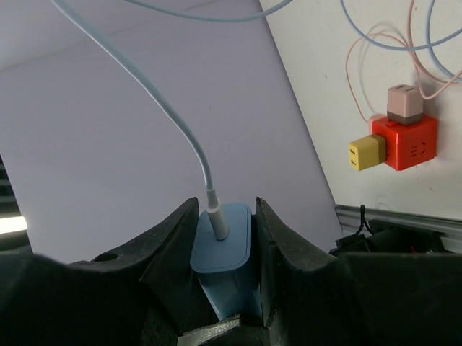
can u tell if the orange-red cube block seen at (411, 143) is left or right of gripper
right
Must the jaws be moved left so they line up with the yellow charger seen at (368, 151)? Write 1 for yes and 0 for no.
0
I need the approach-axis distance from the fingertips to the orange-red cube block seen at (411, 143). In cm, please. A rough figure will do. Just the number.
19
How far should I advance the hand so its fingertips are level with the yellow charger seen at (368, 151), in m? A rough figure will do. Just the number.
0.19
